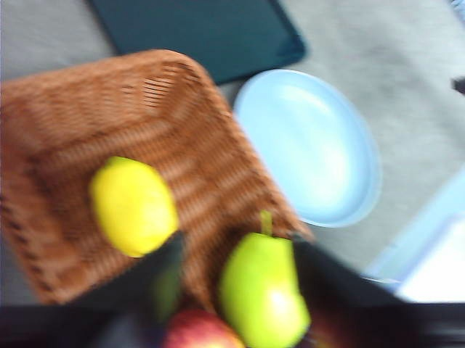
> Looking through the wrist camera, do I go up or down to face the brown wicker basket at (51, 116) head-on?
Up
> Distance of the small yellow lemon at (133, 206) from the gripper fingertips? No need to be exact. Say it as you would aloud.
Thirteen centimetres
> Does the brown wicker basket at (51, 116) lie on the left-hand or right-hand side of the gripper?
Left
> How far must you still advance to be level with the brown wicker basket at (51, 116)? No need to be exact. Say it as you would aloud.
Fifteen centimetres
